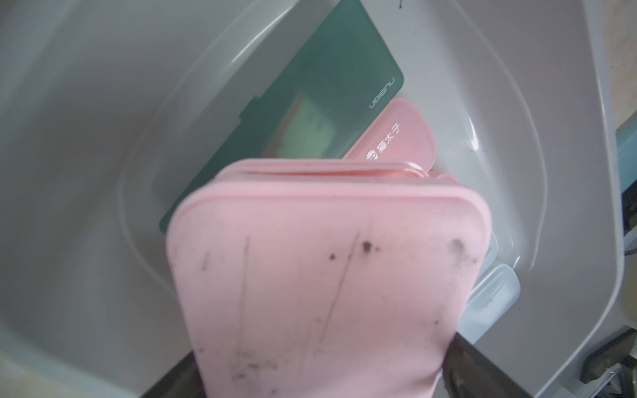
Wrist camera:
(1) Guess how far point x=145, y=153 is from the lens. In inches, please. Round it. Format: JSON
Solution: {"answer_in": 6}
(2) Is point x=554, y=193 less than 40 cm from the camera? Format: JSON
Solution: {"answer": true}
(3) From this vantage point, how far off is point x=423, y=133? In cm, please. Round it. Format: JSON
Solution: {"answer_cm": 19}
